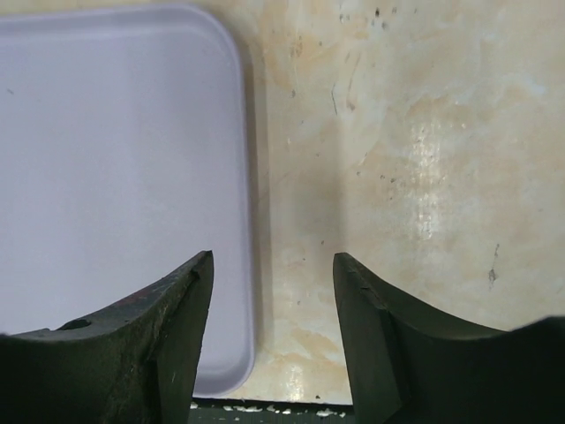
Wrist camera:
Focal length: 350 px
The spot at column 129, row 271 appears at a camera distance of 0.214m.
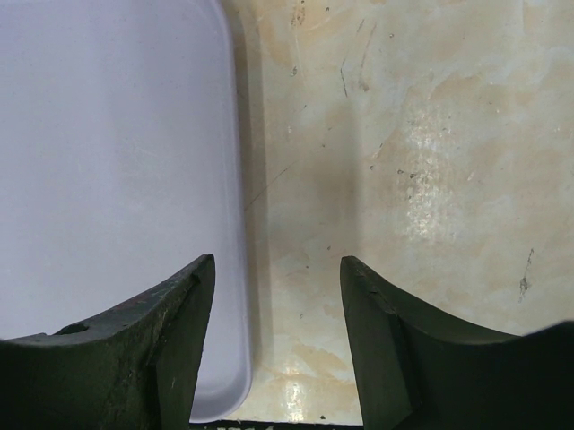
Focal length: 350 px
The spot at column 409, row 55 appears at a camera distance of 0.144m.
